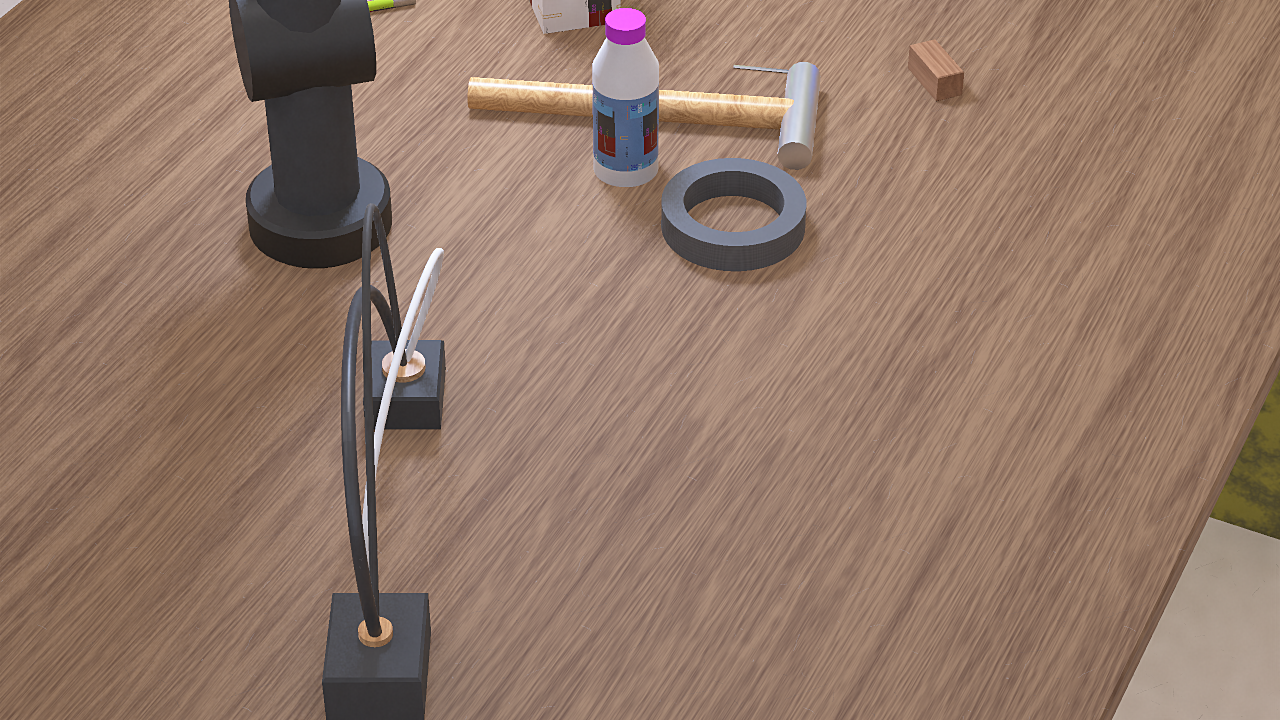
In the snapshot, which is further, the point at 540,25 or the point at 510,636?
the point at 540,25

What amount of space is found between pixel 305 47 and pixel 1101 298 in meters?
0.605

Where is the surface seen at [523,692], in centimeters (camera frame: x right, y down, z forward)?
(-7.2, 20.7, 162.6)

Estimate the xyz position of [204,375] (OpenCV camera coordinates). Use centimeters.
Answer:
(-30.8, 1.1, 185.2)

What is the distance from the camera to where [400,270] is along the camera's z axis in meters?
1.942

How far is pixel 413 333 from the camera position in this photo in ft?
5.932

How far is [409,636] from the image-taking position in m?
1.608

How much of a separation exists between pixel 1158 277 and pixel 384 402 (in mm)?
629

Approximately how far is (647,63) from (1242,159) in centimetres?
47.9

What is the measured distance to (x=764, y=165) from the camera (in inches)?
78.80

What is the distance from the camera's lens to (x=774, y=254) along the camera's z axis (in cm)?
194.2

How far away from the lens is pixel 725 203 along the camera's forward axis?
200.5cm

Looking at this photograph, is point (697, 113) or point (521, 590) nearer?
point (521, 590)

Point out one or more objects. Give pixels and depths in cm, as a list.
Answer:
- hammer (679, 107): 206.6 cm

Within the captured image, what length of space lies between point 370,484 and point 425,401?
0.222m

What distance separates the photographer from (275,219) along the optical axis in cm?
193.2

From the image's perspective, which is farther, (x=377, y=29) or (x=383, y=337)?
(x=377, y=29)

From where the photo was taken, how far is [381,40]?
217.3cm
